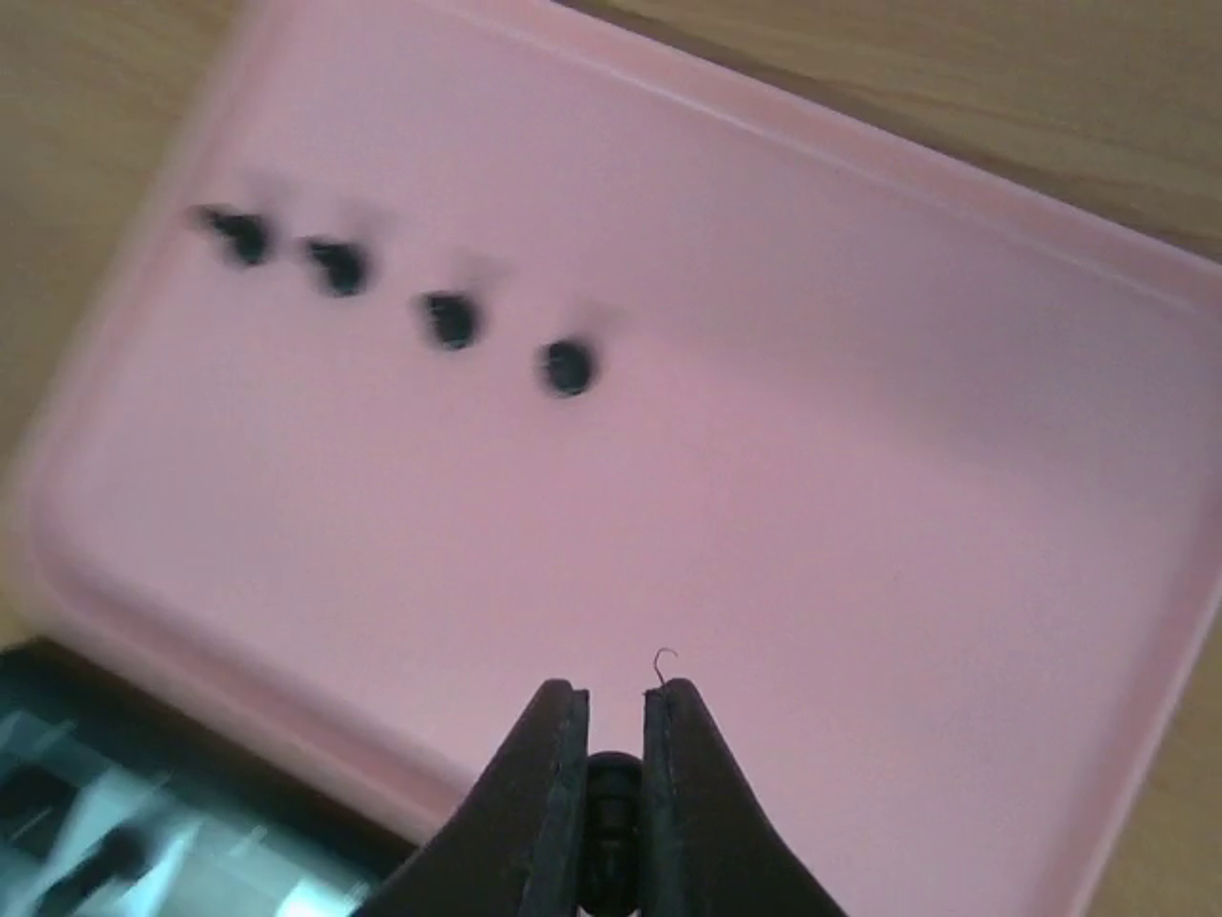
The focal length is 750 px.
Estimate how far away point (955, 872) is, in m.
0.192
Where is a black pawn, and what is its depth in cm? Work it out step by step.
Position in the image: (569, 367)
Edges: (562, 341), (575, 393)
Span in the image = √((575 - 562)² + (393 - 341)²) = 54 px
Real span ≈ 1.5 cm
Depth = focal length · real span / span in the image = 750 · 1.5 / 54 = 20.8 cm
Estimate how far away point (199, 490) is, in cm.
22.3
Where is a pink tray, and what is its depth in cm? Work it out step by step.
Position in the image: (888, 459)
Edges: (118, 270), (1177, 693)
Span in the image = √((1177 - 118)² + (693 - 270)²) = 1140 px
Real span ≈ 32.7 cm
Depth = focal length · real span / span in the image = 750 · 32.7 / 1140 = 21.5 cm
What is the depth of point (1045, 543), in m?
0.197
